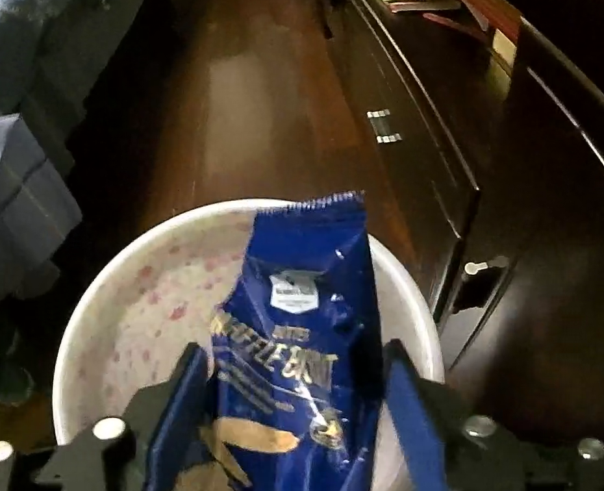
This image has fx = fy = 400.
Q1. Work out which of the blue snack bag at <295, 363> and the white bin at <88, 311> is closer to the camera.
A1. the blue snack bag

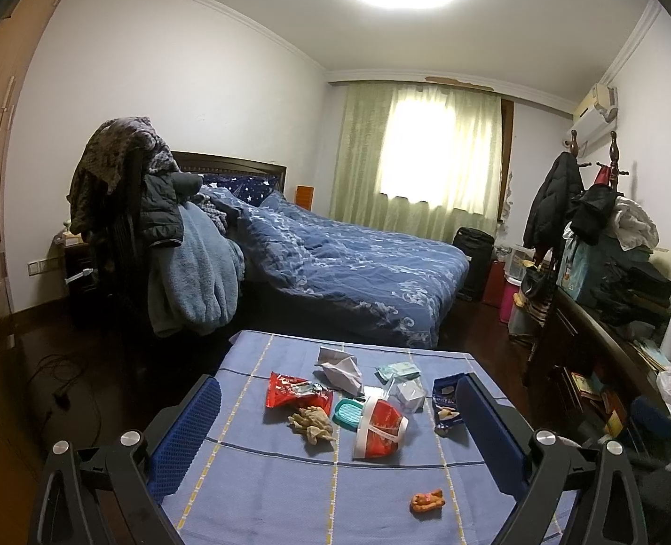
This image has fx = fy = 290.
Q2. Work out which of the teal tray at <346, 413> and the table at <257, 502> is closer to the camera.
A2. the table

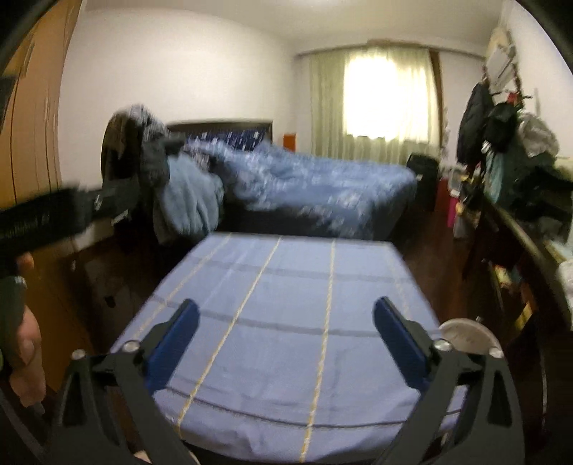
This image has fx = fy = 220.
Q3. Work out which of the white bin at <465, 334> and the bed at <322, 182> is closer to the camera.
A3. the white bin

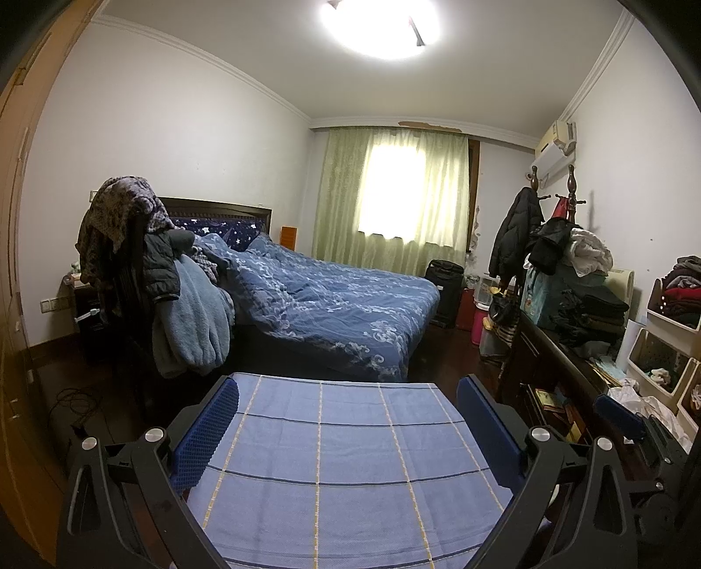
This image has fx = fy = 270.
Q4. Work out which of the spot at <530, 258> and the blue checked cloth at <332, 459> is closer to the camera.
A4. the blue checked cloth at <332, 459>

